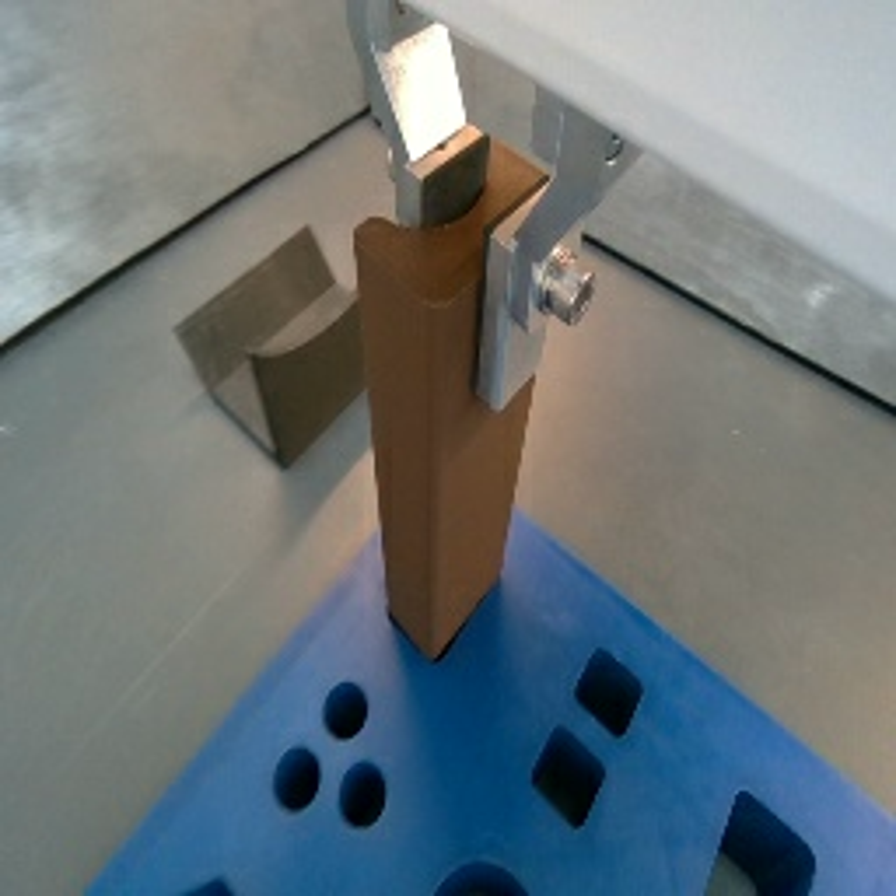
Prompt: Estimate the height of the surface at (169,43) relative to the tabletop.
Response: 90 millimeters

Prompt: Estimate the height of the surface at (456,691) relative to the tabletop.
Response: 49 millimeters

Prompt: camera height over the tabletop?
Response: 271 millimeters

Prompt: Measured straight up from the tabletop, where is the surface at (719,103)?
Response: 243 millimeters

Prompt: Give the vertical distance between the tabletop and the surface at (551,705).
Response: 49 millimeters

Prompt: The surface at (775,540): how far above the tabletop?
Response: 0 millimeters

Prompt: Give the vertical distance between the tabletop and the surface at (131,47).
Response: 96 millimeters

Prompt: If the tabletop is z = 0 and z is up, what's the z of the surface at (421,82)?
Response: 220 millimeters

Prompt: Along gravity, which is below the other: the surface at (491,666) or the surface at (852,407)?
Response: The surface at (852,407)

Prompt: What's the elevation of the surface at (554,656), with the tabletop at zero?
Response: 49 millimeters

